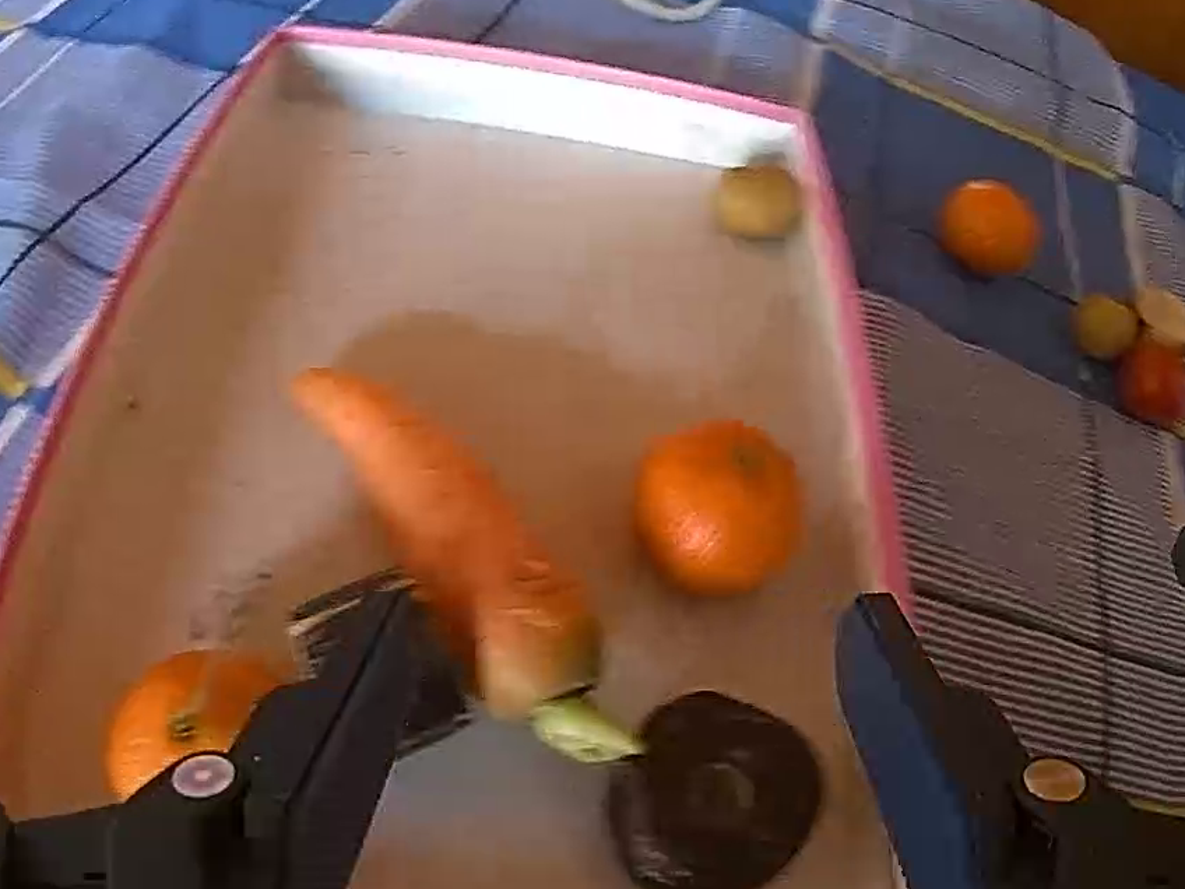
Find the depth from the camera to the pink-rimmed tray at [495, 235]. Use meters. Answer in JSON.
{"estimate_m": 0.257}
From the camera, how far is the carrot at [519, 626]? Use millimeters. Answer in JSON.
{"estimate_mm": 151}
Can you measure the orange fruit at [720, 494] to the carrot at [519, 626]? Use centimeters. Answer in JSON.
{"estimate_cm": 5.1}
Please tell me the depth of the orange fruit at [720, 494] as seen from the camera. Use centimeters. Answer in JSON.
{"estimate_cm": 17.7}
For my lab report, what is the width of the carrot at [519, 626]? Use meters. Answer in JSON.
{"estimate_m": 0.026}
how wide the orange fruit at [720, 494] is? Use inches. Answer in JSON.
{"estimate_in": 1.4}
